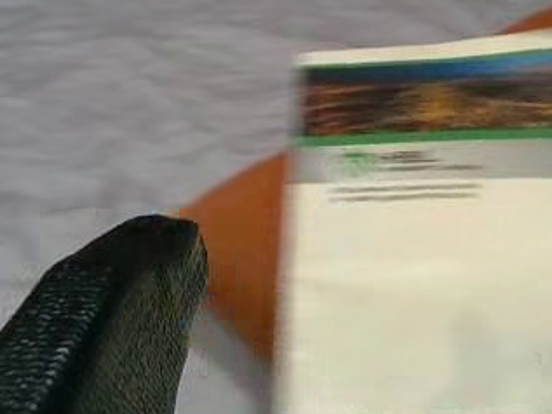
Query: Estimate the camera's range to pixel x=457, y=331.
Result: 34.0 cm.
Query: Could you estimate how far pixel x=392, y=334 is from the camera?
Result: 34.2 cm.
Query: How far does the camera sit from the book at pixel x=465, y=232?
Result: 37.4 cm.
